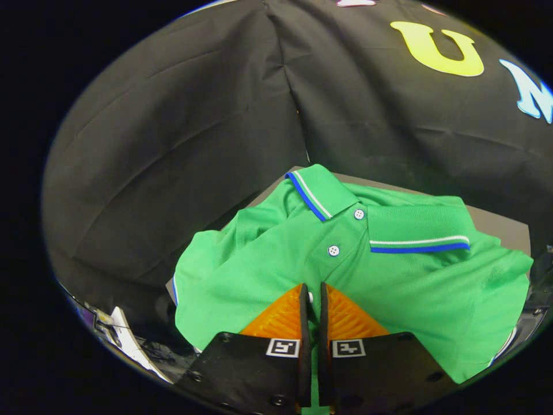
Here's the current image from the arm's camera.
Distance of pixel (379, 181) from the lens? 760 mm
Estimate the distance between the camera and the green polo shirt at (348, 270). 134 mm
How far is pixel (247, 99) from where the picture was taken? 562 mm
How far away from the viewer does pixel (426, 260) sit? 110 mm
